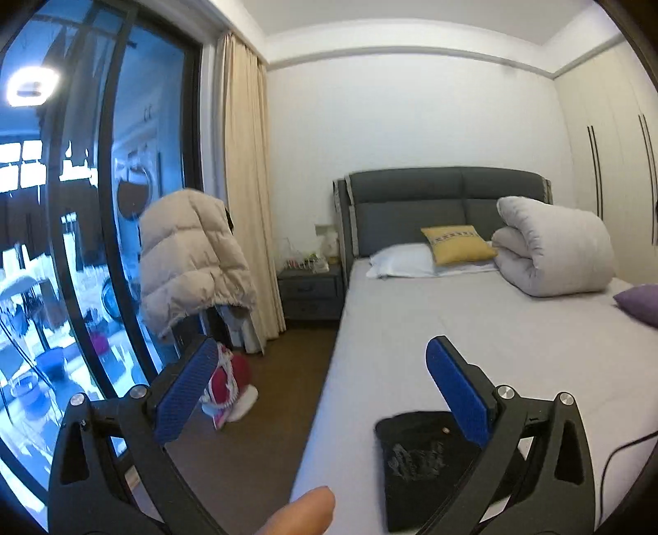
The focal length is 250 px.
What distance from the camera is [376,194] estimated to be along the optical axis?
6.107ft

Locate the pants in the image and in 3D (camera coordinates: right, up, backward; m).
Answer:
[415, 457], at (0.186, -0.378, -0.391)

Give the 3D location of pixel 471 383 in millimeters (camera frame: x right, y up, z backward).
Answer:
(50, -39, -71)

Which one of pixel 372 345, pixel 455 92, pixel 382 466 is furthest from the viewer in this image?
pixel 455 92

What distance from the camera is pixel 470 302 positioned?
1141 millimetres

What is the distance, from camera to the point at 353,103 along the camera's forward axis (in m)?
1.769

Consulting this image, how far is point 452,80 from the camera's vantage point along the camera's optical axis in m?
1.617

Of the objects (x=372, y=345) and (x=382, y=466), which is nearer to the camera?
(x=382, y=466)

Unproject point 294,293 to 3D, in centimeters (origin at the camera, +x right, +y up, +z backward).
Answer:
(-23.0, -18.1, -196.4)

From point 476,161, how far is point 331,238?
57.54 inches

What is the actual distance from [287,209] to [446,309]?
1.457 metres

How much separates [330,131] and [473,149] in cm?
125.6

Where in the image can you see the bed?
[473,329]

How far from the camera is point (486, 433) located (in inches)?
2.16

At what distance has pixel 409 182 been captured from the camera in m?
1.810

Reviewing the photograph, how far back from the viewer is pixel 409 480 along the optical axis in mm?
339

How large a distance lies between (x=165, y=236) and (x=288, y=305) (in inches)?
50.00

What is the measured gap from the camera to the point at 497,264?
1348 millimetres

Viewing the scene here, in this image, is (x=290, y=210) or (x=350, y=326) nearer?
(x=350, y=326)
